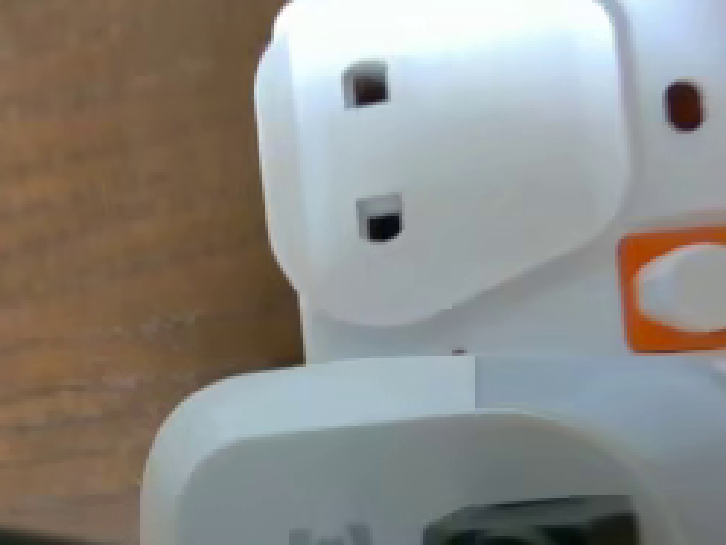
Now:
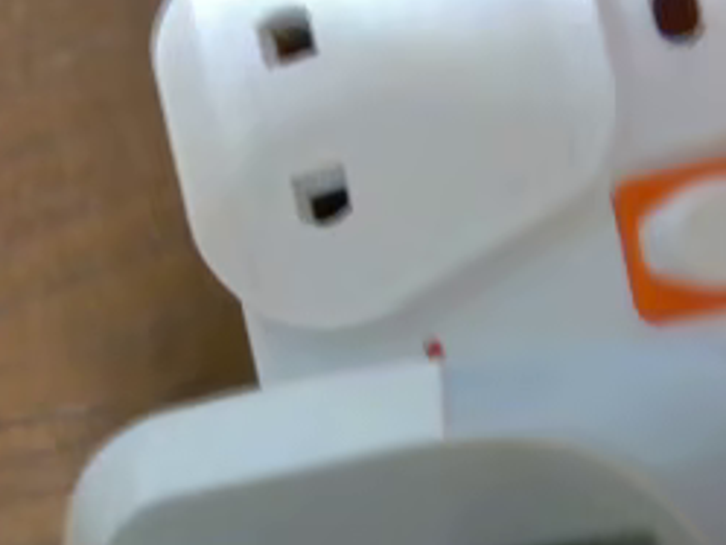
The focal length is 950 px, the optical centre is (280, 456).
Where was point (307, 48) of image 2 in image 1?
[382, 98]
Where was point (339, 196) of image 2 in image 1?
[394, 220]
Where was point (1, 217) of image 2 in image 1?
[78, 207]
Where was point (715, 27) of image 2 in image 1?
[712, 122]
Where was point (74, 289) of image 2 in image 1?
[137, 278]
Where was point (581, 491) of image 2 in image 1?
[577, 460]
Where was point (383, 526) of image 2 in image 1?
[420, 474]
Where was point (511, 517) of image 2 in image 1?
[521, 476]
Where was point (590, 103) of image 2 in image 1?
[606, 170]
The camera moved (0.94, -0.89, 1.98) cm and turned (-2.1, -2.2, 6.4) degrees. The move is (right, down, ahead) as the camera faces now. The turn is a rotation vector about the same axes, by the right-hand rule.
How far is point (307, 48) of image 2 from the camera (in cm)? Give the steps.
Match in image 1: (382, 98)
Lens distortion: small
Corrected for the turn = (382, 98) rotated by (2.1, 2.2, -6.4) degrees = (377, 45)
Shift in x = 377 - 307 = 70 px
Pixels from centre = 377 - 280 = 97 px
Depth = (focal length · move right - pixels from centre · move ahead) / shift = (950 · 0.94 - 97 · 1.98) / 70 = (893 - 192.06) / 70 = 700.94 / 70 = 10.0 cm
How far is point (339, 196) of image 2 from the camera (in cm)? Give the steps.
Match in image 1: (394, 220)
Lens distortion: small
Corrected for the turn = (394, 220) rotated by (2.1, 2.2, -6.4) degrees = (403, 168)
Shift in x = 403 - 339 = 64 px
Pixels from centre = 403 - 280 = 123 px
Depth = (focal length · move right - pixels from centre · move ahead) / shift = (950 · 0.94 - 123 · 1.98) / 64 = (893 - 243.54) / 64 = 649.46 / 64 = 10.1 cm
